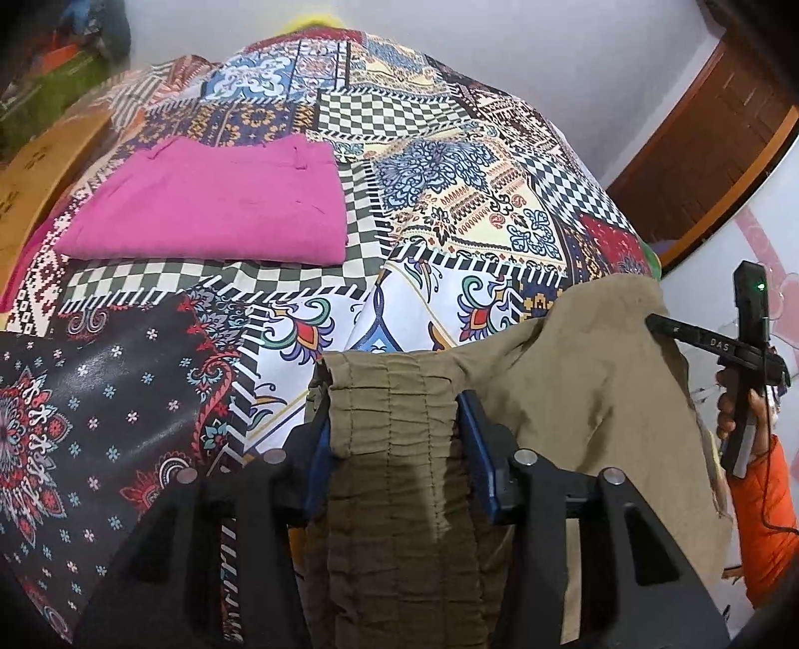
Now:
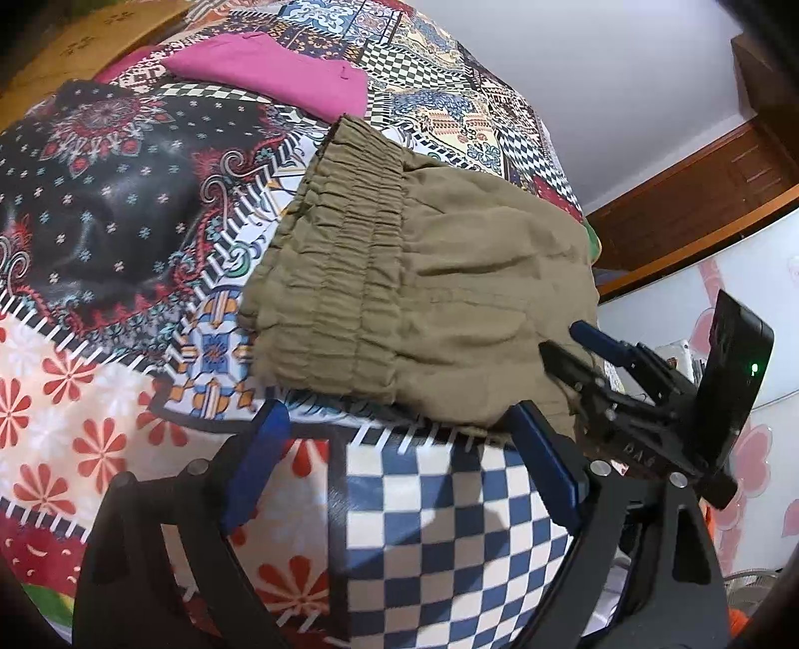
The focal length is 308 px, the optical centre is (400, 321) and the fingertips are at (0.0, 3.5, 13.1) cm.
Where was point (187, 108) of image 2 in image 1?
[78, 386]
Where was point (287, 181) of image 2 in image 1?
[269, 443]
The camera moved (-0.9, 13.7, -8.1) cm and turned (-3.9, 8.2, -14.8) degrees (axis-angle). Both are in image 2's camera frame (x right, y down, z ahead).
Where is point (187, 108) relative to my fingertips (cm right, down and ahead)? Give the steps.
Match in image 1: (78, 386)
Lens distortion: too large to triangulate
Depth by eye ≈ 13.8 cm
Right of the camera ≈ -15.3 cm
Down from the camera ≈ -15.2 cm
From the fingertips = (right, down, depth) - fingertips = (-15.3, -15.2, 13.8) - (0.0, 3.5, 13.1) = (-15.3, -18.7, 0.7) cm
Would the fingertips close on that exact spot? no
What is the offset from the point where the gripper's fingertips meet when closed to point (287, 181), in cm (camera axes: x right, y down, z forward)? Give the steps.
Match in image 1: (269, 443)
Lens distortion: too large to triangulate
Depth by eye ≈ 20.2 cm
Right of the camera ≈ -8.5 cm
Down from the camera ≈ -10.5 cm
From the fingertips = (right, down, depth) - fingertips = (-8.5, -10.5, 20.2) - (0.0, 3.5, 13.1) = (-8.5, -14.0, 7.1) cm
Would the fingertips close on that exact spot? no
